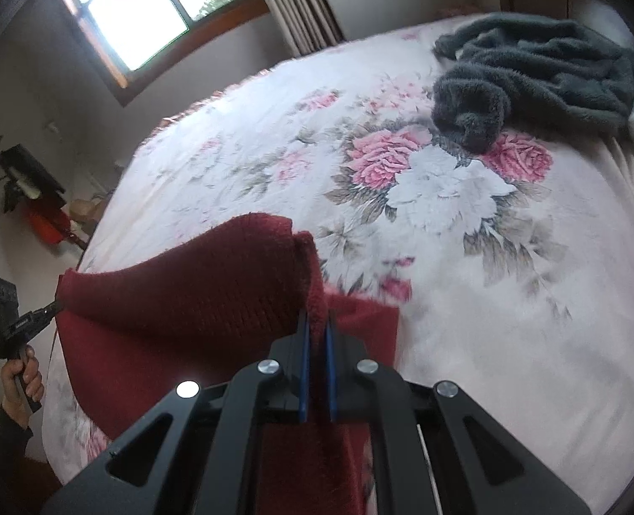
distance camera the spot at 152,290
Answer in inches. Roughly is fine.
6

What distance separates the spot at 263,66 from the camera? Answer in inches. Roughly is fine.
51

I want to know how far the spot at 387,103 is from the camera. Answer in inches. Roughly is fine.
17

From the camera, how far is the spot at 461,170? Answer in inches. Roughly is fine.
11

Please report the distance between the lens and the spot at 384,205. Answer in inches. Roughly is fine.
12

